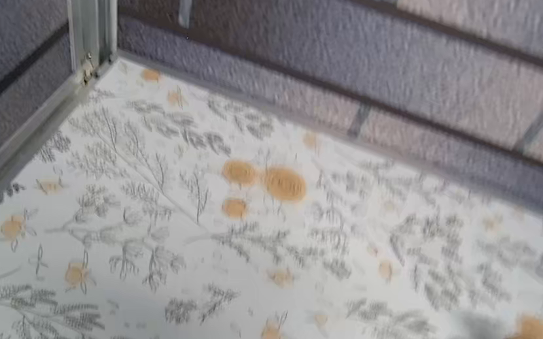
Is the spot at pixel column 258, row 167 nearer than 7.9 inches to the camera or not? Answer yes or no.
no

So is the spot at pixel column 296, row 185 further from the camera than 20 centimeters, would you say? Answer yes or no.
yes

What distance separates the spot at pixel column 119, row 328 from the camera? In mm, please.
~260 millimeters

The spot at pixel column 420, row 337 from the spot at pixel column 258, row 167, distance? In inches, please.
~7.0 inches

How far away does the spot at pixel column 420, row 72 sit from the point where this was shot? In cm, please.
~44.5 centimeters

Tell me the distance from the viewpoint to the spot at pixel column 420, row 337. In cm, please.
~32.0 centimeters

